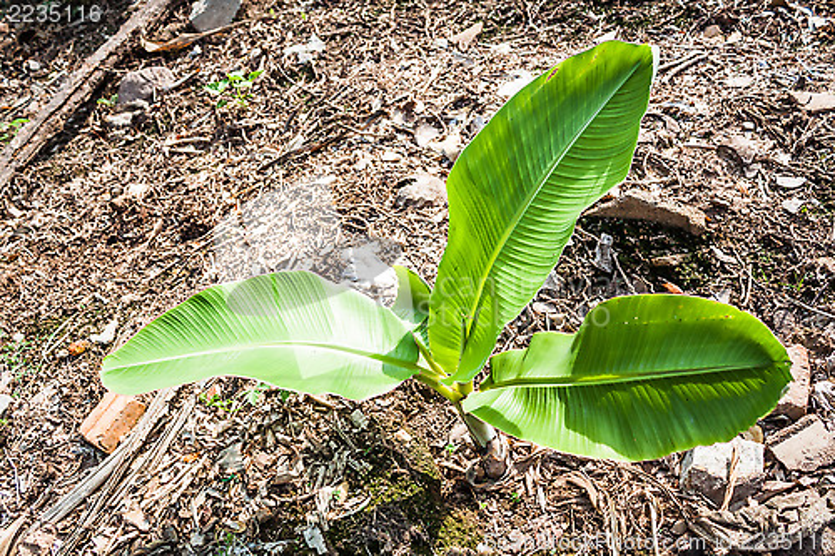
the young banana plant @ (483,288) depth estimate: 70.4cm
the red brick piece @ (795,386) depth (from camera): 82.7cm
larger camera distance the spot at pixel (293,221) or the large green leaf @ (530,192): the spot at pixel (293,221)
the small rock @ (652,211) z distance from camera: 95.2cm
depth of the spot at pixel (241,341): 69.9cm
